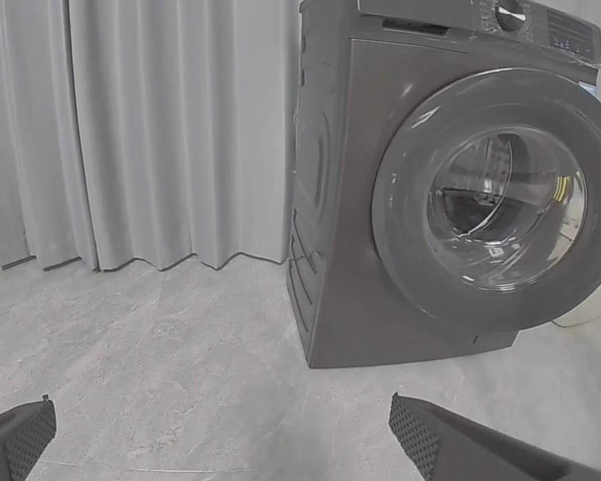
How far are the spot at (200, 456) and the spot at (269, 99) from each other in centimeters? My estimate is 94.5 centimetres.
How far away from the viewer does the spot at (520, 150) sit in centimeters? 71.5 centimetres.
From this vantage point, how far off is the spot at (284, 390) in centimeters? I'd estimate 80.1 centimetres.
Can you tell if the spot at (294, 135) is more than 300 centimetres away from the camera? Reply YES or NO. NO
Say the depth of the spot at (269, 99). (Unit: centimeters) 102.4 centimetres.
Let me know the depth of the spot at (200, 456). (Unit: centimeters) That's 61.9 centimetres.
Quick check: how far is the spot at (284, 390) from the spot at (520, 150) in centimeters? It's about 73.7 centimetres.
